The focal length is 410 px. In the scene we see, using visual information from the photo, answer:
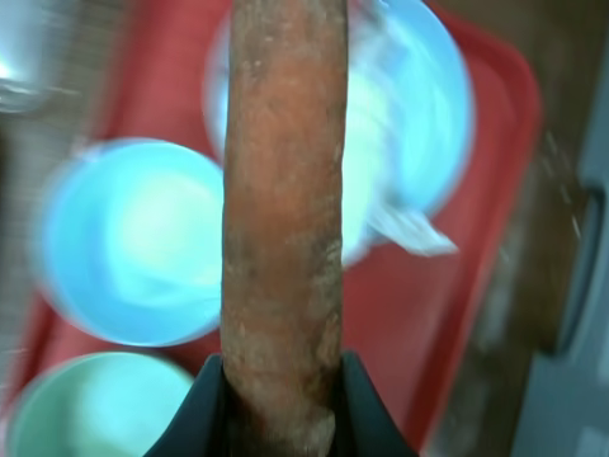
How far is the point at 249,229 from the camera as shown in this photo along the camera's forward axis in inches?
3.06

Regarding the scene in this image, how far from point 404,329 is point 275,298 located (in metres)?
0.270

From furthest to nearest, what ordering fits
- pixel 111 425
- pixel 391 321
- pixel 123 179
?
pixel 391 321, pixel 111 425, pixel 123 179

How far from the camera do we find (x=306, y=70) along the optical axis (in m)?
0.079

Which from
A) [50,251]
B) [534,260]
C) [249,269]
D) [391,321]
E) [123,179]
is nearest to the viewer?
[249,269]

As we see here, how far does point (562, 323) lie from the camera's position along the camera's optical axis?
1.185 ft

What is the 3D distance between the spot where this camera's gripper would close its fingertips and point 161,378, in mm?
220

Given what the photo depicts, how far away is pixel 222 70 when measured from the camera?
0.927ft

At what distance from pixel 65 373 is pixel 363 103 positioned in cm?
26.4

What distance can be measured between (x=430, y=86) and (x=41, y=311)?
12.46 inches

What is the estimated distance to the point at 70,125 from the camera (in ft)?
0.865

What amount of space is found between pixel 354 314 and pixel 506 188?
6.10 inches

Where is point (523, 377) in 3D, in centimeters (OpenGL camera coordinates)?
(18.6, -12.7, -35.6)

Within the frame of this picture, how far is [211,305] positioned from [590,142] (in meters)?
0.336

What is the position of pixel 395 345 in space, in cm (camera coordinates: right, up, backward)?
(7.0, -9.2, -32.4)

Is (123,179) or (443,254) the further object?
(443,254)

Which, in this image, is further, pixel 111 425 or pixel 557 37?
pixel 557 37

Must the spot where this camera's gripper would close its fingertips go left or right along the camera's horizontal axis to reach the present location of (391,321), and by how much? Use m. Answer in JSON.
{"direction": "right", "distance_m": 0.072}

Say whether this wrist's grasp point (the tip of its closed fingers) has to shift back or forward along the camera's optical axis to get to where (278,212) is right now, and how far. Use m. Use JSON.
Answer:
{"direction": "back", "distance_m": 0.018}

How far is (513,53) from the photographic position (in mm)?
324

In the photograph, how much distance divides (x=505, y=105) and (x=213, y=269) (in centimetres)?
26.1

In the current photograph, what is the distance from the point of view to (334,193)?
3.25 inches

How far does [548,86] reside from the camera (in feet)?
1.132

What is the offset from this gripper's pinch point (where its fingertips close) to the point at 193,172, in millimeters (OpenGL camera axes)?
(-64, 69, -158)

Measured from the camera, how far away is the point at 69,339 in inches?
10.61

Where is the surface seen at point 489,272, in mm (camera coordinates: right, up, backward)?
(150, -36, -342)
